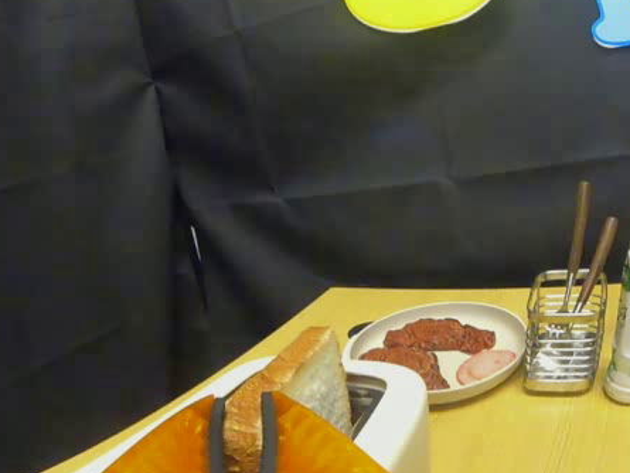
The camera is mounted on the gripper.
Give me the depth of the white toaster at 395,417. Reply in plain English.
The distance between the camera and the white toaster at 395,417 comes out to 7.3 inches.

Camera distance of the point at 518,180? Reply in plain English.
The point at 518,180 appears at a camera distance of 26.1 inches.

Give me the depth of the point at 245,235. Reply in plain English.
Along the camera's viewing axis, the point at 245,235 is 37.8 inches out.

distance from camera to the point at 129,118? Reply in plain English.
By my estimate, the point at 129,118 is 34.8 inches from the camera.

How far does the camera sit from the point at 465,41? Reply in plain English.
The range from the camera to the point at 465,41 is 25.2 inches.

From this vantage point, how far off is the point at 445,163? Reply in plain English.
Relative to the camera, the point at 445,163 sits at a depth of 28.2 inches.

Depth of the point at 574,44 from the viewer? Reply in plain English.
By my estimate, the point at 574,44 is 21.9 inches from the camera.

